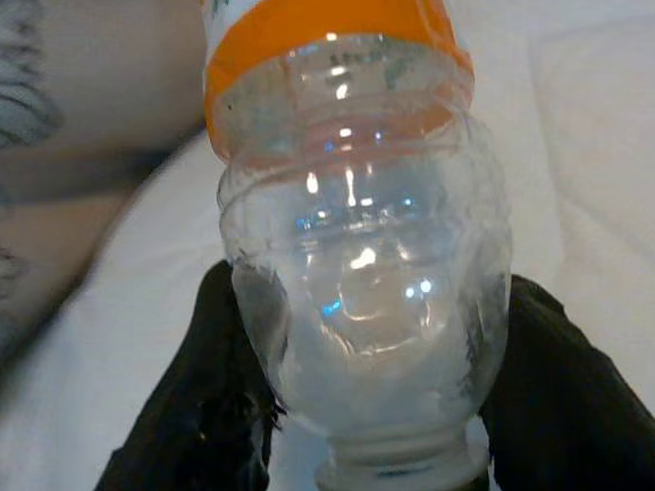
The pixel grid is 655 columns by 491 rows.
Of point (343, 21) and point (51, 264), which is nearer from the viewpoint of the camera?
point (343, 21)

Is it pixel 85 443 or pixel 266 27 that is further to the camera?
pixel 85 443

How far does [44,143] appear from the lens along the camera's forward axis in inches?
6.94

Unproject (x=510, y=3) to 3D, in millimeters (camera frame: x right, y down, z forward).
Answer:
(67, -89, 167)

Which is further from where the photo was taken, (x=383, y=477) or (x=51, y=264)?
(x=51, y=264)

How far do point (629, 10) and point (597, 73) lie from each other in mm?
30

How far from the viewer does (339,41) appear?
70 millimetres

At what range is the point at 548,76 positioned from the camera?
0.487 ft

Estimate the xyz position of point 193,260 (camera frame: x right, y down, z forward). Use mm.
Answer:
(-45, 5, 157)

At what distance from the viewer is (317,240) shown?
0.228ft

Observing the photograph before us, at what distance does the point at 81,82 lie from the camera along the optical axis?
0.171 metres

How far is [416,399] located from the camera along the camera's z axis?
6.7 cm

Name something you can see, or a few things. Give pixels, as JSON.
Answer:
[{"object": "bottle", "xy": [358, 268]}]

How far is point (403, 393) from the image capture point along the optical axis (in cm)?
6.7

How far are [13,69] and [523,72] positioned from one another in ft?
0.562

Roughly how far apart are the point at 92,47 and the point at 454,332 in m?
0.166

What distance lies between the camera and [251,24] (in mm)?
74

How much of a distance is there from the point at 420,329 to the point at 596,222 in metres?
0.083
